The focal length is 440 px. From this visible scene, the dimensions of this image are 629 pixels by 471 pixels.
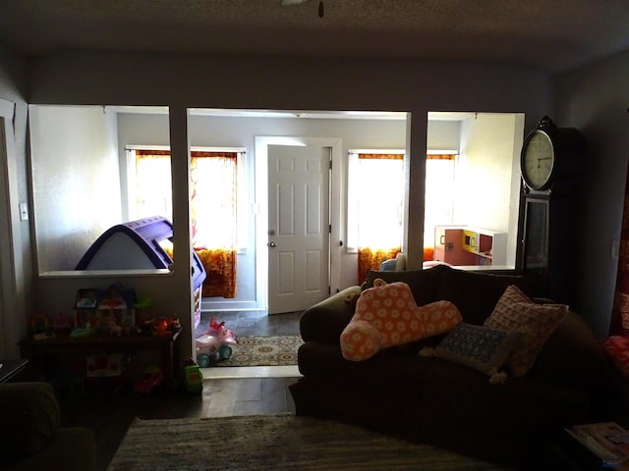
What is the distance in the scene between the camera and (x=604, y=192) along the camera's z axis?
2.99 meters

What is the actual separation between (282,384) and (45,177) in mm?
2351

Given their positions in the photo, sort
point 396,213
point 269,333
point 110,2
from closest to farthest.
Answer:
1. point 110,2
2. point 269,333
3. point 396,213

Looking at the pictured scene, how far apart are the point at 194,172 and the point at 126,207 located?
0.89 m

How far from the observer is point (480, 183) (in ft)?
16.4

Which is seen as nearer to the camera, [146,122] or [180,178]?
[180,178]

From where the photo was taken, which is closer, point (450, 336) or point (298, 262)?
point (450, 336)

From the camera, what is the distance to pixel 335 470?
2232mm

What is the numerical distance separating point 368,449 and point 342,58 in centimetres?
259

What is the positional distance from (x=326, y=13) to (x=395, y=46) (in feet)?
2.38

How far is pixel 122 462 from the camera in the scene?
7.51 ft

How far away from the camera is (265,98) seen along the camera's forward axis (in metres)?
3.21

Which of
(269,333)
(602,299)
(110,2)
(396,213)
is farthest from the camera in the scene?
(396,213)

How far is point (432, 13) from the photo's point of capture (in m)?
2.41

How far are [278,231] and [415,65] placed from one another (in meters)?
2.48

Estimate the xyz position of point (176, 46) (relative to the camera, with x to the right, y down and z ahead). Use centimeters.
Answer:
(-93, -127, 297)

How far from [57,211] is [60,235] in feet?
0.66

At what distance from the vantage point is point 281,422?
2666 millimetres

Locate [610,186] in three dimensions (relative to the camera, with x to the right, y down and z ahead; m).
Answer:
(1.96, -0.32, 2.93)

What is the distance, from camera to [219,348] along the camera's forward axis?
3.72m

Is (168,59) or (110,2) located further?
(168,59)

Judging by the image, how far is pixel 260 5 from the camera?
2.32 m

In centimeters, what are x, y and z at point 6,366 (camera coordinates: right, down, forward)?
(-147, 63, 211)
